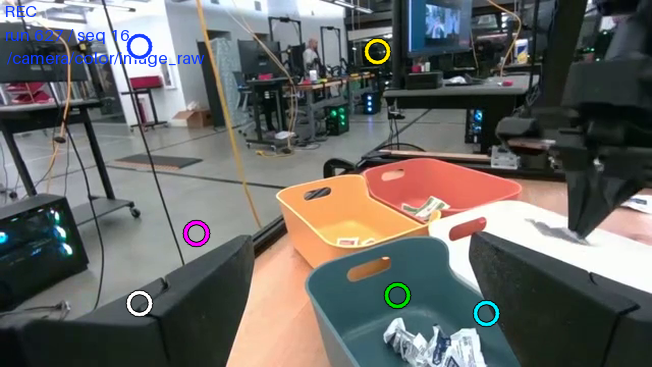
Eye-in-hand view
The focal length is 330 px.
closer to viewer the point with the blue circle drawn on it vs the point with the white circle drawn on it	The point with the white circle drawn on it
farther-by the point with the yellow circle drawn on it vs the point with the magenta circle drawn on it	2.47 metres
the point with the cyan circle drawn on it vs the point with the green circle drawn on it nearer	The point with the cyan circle drawn on it
